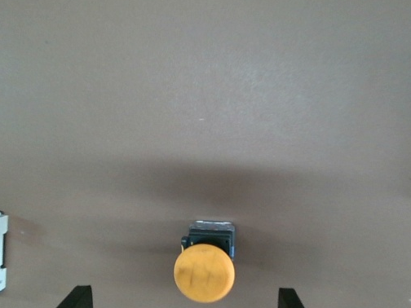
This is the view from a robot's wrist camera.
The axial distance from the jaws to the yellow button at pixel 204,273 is 35mm.
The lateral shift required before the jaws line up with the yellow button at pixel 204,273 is 8mm right.
